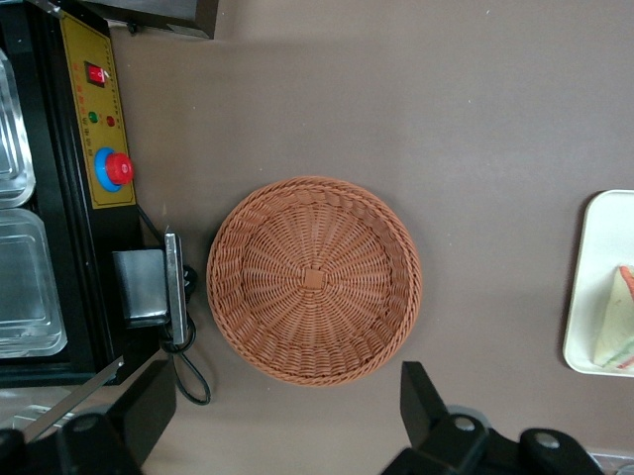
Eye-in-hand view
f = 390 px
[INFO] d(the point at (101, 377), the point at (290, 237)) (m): 0.29
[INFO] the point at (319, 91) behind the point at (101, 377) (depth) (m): 0.07
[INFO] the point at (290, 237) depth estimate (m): 0.55
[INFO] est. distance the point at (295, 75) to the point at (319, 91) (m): 0.04
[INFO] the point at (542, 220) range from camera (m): 0.53
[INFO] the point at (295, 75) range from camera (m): 0.53
